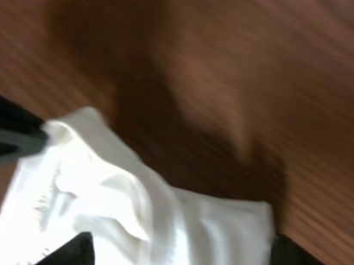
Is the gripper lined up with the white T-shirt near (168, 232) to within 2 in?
yes
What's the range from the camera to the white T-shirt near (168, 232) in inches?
6 in, roughly.
